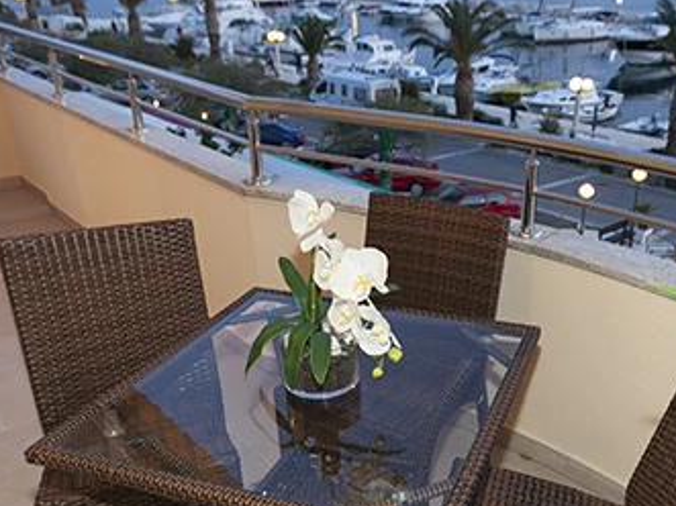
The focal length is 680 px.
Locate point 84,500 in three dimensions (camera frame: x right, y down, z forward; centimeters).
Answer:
(-58, 59, 166)

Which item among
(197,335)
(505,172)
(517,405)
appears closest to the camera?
(197,335)

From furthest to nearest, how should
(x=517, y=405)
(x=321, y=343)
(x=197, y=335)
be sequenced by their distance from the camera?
(x=517, y=405) > (x=197, y=335) > (x=321, y=343)

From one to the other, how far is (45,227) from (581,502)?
12.4 feet

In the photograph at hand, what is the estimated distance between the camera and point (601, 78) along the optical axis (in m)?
16.7

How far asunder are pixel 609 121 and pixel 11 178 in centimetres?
1211

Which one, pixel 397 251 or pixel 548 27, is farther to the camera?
pixel 548 27

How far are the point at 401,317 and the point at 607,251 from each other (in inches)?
24.8

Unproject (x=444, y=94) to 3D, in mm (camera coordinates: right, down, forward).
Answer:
(2486, -3478, 15695)

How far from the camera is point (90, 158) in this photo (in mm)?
3918

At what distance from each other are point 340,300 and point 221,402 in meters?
0.39

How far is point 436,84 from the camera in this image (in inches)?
577

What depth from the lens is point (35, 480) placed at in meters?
2.36

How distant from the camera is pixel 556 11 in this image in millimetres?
17271

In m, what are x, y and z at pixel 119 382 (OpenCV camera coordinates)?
(-0.53, 0.33, 1.79)

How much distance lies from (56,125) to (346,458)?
3465 millimetres

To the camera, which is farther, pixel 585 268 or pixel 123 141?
pixel 123 141

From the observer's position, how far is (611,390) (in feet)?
6.18

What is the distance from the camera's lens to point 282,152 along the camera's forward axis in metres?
2.50

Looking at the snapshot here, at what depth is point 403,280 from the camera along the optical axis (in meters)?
2.02

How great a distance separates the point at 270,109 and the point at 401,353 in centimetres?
129

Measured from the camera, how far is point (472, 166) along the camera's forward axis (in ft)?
40.1

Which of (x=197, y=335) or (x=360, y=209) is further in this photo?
(x=360, y=209)
